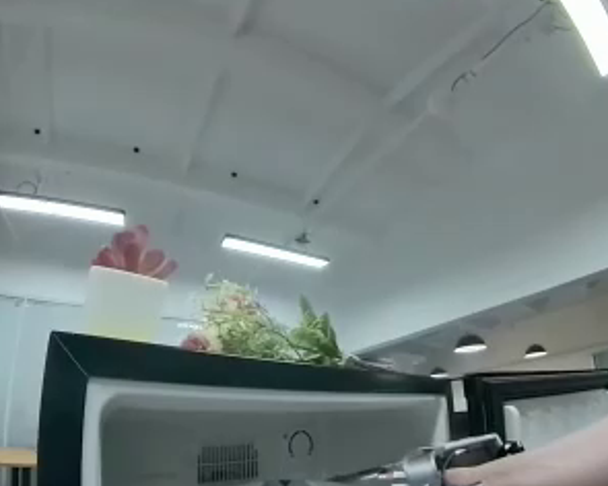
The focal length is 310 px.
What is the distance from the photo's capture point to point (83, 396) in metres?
0.121

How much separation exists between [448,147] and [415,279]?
6.331ft

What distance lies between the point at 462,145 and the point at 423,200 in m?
0.994

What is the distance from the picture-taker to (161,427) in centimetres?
30.2

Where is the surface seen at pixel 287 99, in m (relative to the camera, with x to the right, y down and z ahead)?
(-0.149, -1.392, 3.047)

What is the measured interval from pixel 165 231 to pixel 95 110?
1973mm

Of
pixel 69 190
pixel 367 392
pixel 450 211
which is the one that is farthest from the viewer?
pixel 450 211

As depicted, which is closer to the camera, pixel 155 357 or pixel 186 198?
pixel 155 357

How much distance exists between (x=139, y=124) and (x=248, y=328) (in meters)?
3.507

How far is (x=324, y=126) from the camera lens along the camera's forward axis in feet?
10.905

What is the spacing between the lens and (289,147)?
3542 mm

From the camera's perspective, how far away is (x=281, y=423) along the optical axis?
15.83 inches

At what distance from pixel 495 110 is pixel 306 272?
365.4cm

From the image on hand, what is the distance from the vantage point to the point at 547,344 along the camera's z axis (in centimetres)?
384.5

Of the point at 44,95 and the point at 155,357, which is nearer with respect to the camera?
the point at 155,357

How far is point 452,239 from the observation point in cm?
415.7

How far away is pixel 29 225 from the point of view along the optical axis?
3417 mm

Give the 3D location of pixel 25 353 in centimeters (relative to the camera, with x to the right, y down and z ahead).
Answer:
(-325.3, 105.9, 270.0)

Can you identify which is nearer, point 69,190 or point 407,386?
point 407,386

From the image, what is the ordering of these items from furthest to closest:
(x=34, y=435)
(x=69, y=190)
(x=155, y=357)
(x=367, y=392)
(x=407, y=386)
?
(x=69, y=190) > (x=34, y=435) > (x=407, y=386) > (x=367, y=392) > (x=155, y=357)

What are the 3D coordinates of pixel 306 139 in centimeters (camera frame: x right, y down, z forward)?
(2.5, -112.8, 344.8)

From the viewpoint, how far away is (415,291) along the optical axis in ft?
14.548

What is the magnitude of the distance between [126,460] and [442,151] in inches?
154.72
